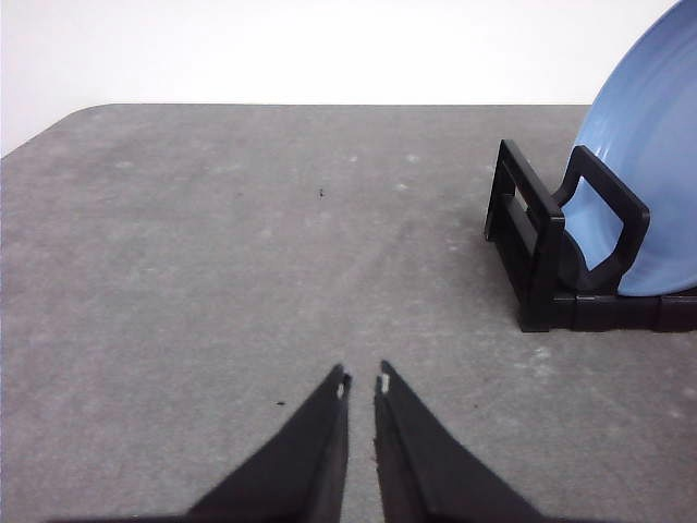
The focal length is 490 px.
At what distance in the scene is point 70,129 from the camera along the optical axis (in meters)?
0.621

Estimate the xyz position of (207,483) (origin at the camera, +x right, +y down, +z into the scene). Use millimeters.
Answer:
(-69, 99, 222)

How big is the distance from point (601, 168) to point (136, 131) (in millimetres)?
530

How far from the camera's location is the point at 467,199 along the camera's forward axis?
0.459 m

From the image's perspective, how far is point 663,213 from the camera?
316 millimetres

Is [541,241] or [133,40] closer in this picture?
[541,241]

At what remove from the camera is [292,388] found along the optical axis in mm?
268

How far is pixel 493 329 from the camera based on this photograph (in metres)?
0.308

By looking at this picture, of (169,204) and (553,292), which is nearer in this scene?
(553,292)

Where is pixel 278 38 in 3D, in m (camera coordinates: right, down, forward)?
(-0.113, -0.297, 0.665)

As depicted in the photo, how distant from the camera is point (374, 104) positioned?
71.1 centimetres

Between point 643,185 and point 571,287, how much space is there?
0.332 ft

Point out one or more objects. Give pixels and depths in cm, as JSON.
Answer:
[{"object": "rack", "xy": [546, 250], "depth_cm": 27.8}, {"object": "blue plate", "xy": [653, 186], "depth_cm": 33.3}]

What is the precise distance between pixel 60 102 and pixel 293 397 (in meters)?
0.667

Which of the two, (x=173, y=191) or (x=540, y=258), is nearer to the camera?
(x=540, y=258)

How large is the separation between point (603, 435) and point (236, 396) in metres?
0.186

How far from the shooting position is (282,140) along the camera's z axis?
1.934 ft

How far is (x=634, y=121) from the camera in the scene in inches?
14.39
